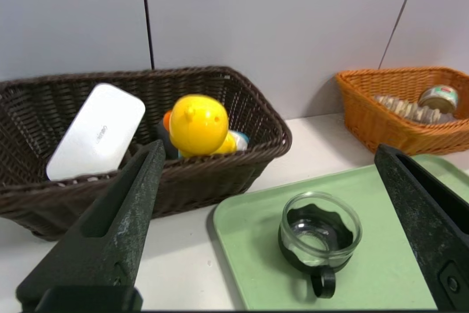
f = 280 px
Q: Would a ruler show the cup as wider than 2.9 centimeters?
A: yes
